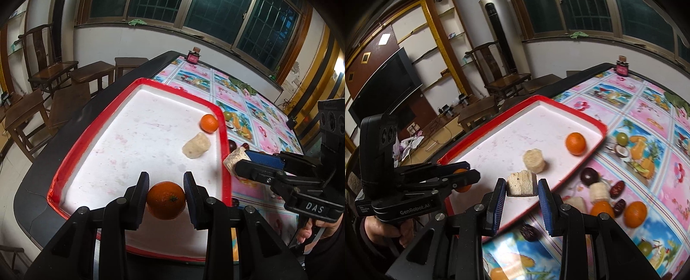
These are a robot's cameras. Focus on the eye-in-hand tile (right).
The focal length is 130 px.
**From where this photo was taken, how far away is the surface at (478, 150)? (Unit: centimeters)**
28.4 centimeters

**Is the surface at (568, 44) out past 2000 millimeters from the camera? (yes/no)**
no

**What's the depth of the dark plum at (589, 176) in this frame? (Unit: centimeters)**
16.5 centimeters

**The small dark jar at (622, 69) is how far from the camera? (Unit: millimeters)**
348 millimeters

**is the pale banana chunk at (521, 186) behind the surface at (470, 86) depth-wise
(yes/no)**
no

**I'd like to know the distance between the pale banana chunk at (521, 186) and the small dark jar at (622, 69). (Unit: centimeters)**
59.3 centimeters

